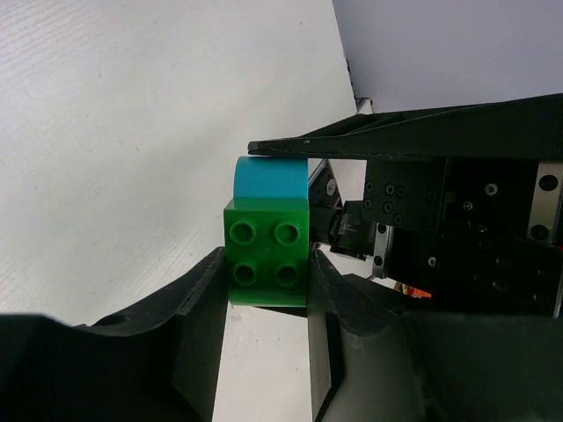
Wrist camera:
Given the spot at (149, 18) and the spot at (302, 76), the farther one from the lens is the spot at (302, 76).
Between the spot at (278, 187) and the spot at (81, 161), the distance is 8.5 inches.
The camera is separated from the spot at (539, 208) by 5.3 inches.
